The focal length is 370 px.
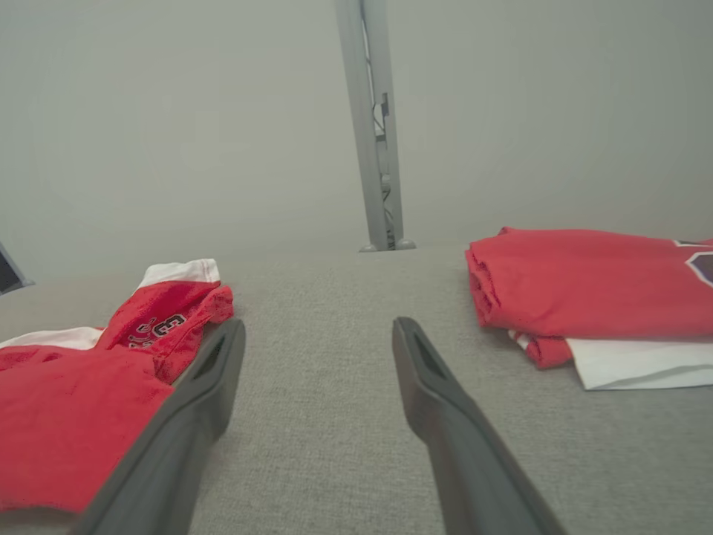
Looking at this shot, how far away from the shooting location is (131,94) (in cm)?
64.9

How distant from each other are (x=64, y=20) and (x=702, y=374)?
94.1 centimetres

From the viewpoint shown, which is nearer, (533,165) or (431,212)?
(533,165)

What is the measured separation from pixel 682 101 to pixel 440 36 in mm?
366

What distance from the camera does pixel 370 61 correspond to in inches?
23.88

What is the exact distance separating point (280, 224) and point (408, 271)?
43.3 cm

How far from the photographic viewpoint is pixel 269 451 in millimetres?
200

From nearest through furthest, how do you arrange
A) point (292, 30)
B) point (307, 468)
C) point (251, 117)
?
point (307, 468), point (292, 30), point (251, 117)

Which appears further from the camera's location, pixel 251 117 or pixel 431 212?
pixel 431 212

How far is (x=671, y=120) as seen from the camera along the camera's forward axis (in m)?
0.60

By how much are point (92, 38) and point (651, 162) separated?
95.5cm

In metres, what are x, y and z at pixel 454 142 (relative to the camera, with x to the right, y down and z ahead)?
(0.161, -0.208, 0.649)

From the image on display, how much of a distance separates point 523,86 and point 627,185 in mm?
242

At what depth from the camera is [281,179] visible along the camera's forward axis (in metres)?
0.70

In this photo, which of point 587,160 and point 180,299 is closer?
point 180,299

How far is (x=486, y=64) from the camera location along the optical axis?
23.26 inches

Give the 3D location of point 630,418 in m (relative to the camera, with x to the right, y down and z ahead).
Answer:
(0.143, 0.080, 0.199)

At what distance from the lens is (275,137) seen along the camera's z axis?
66.5 cm

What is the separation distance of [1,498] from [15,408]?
0.189ft

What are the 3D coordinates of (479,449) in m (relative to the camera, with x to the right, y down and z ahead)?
(0.022, 0.033, 0.066)

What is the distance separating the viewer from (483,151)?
65.2 cm

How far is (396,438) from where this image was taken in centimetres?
20.0

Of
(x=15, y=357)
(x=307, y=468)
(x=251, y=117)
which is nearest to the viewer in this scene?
(x=307, y=468)
